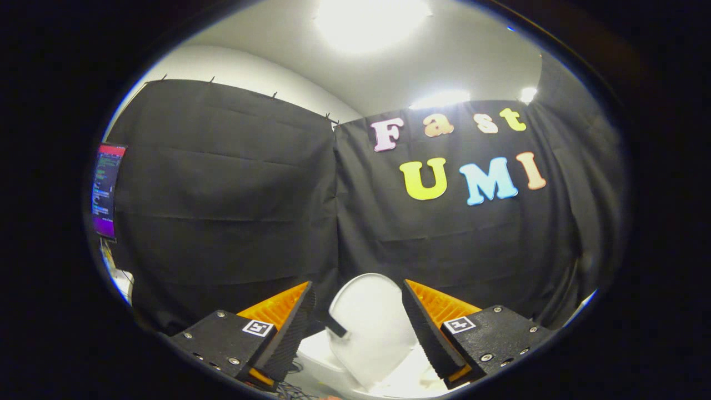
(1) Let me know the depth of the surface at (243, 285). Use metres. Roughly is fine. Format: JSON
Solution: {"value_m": 0.65}
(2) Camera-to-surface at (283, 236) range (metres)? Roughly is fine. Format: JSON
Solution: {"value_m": 0.92}
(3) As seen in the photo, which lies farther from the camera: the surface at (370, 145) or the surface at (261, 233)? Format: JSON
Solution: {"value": "surface at (370, 145)"}
